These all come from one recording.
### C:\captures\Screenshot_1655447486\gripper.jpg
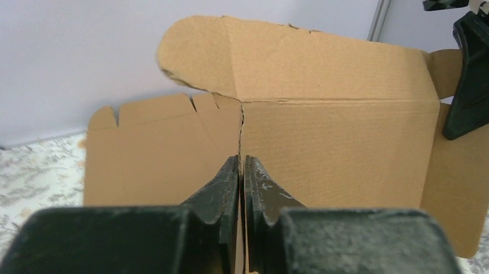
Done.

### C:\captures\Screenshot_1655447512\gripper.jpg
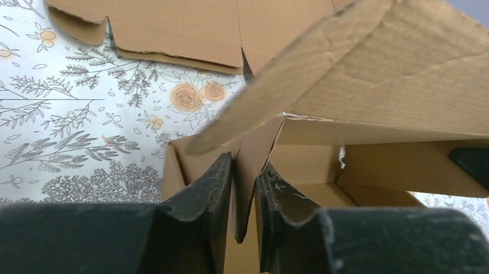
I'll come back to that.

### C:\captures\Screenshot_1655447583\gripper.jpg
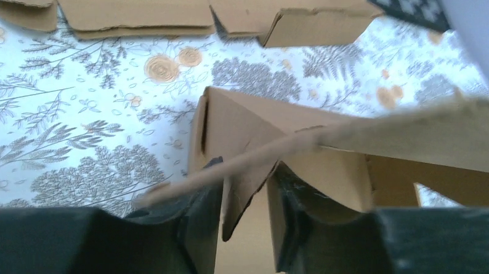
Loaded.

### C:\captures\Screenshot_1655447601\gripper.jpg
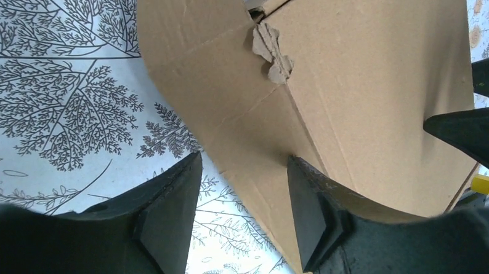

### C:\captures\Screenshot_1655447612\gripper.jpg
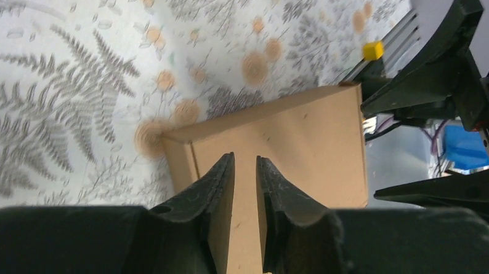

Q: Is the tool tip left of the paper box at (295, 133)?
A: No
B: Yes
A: B
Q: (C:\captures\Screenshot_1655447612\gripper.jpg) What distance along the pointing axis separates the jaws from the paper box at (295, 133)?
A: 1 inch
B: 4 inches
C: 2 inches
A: B
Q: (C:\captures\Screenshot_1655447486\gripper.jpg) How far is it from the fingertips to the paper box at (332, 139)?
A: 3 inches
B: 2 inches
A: A
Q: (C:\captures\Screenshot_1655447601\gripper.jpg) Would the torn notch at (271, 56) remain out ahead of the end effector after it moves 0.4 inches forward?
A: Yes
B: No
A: A
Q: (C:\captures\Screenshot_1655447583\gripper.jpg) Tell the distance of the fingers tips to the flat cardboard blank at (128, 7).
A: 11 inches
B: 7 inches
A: A
